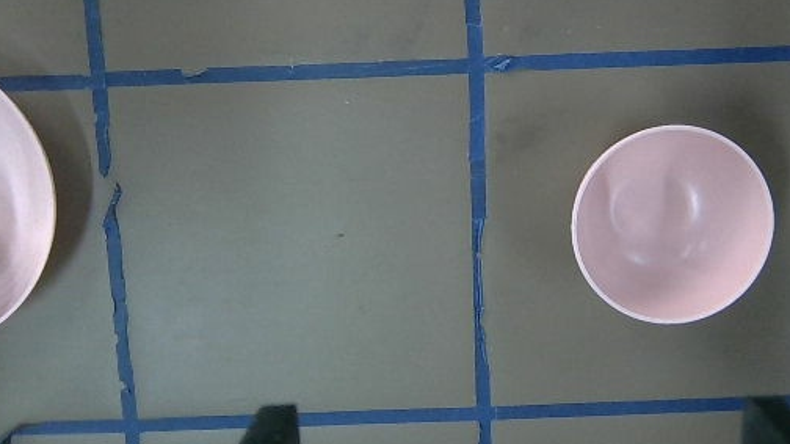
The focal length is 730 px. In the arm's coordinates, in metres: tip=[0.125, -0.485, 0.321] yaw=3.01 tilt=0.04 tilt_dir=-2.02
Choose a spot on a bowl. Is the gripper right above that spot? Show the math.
Bowl: pixel (671, 223)
Where the gripper would land: (479, 212)
Gap right in the picture: about 0.124 m
Gap up in the picture: about -0.009 m
Picture right, in the arm's axes = (cos(yaw), sin(yaw)) = (cos(3.01), sin(3.01)) = (-0.991, 0.131)
Picture up, in the arm's axes = (-sin(yaw), cos(yaw)) = (-0.131, -0.991)
Move = gap right * picture right + gap up * picture up = 0.124 * (-0.991, 0.131) + (-0.009) * (-0.131, -0.991) = (-0.122, 0.025) m
Goal = tip + move = (0.125, -0.485) + (-0.122, 0.025) = (0.003, -0.460) m
Distance to move = sqrt((-0.122)^2 + 0.025^2) = 0.125 m
Lined up (within 0.02 m)? 0.125 >= 0.02, so no
